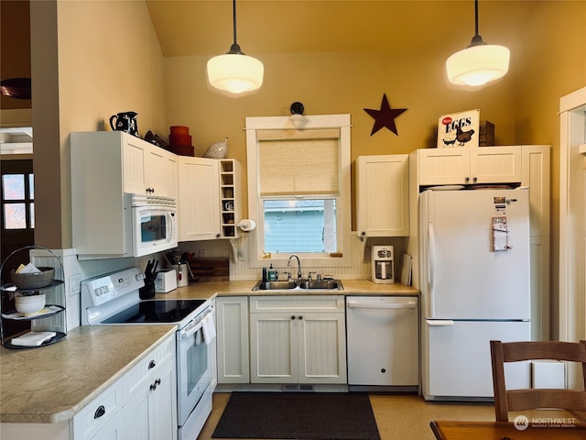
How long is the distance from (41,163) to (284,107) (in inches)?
86.6

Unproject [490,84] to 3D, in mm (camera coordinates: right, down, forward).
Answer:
(1928, -1320, 3326)

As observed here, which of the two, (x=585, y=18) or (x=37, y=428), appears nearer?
(x=37, y=428)

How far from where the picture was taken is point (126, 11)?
282cm

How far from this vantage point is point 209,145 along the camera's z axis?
3.55 m

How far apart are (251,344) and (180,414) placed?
3.10 feet

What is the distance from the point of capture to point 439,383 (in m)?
2.72

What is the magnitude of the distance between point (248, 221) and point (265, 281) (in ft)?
2.03

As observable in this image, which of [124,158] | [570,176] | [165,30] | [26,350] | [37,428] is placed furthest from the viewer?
[165,30]

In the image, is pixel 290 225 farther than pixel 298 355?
Yes

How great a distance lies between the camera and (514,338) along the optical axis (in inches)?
105

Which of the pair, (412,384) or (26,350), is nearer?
(26,350)

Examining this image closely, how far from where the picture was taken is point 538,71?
9.73 ft

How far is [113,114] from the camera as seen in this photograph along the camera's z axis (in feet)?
8.46

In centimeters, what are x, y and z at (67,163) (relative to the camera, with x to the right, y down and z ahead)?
(-136, -34, 206)

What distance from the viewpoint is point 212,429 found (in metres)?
2.51

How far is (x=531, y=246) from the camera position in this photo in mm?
2832

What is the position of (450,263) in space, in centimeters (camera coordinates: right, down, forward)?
(125, 34, 268)

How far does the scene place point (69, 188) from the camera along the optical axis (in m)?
2.07

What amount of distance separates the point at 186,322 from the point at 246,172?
1767mm

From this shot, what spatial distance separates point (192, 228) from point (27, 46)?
1.78 meters

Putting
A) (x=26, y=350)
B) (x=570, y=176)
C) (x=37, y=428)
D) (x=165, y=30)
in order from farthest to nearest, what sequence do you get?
(x=165, y=30), (x=570, y=176), (x=26, y=350), (x=37, y=428)

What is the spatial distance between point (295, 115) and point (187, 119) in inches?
44.9
